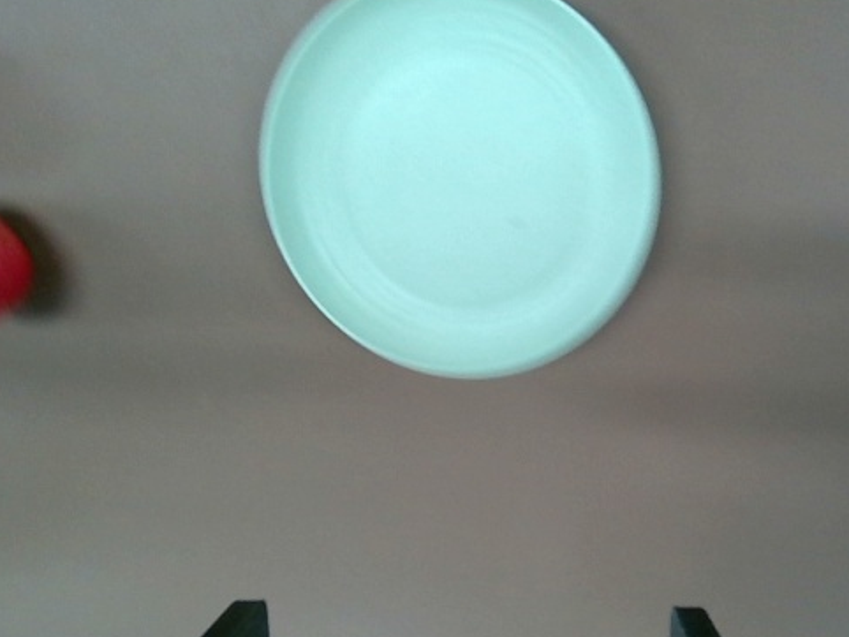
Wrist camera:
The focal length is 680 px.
Compute the depth of the pale green round plate in camera coordinates. Measure in mm. Answer in JSON. -> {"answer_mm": 403}
I'm curious how wide the pale green round plate is. Measure in mm. Answer in JSON. -> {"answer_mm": 230}
